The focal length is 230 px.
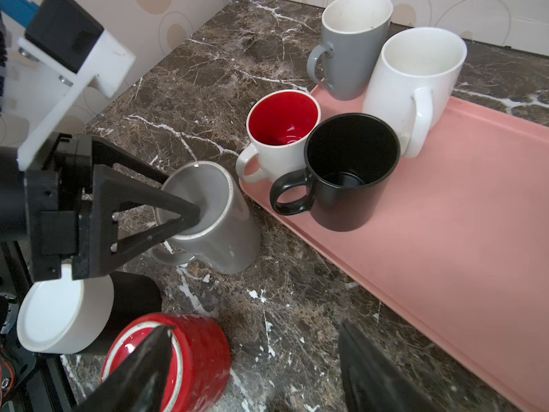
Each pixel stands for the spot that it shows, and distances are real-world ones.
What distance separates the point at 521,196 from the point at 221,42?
1.825ft

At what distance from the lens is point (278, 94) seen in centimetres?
28.2

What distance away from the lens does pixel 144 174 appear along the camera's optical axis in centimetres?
20.9

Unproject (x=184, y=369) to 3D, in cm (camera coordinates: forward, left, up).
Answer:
(17.0, 6.8, -11.5)

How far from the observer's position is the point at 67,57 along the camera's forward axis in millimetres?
114

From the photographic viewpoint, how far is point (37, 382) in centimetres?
25.5

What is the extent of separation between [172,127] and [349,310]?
15.39 inches

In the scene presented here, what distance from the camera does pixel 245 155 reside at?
0.267 metres

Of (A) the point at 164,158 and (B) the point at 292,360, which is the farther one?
(A) the point at 164,158

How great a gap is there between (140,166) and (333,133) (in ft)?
0.636

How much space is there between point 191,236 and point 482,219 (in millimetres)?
300

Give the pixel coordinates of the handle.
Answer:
(171, 257)

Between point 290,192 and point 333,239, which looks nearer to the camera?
point 333,239

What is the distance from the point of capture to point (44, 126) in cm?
11.7

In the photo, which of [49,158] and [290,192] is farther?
[290,192]

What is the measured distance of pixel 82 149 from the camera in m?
0.150

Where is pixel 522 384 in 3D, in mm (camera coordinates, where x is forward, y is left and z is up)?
(209, -201, -137)

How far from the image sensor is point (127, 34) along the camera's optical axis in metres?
0.488
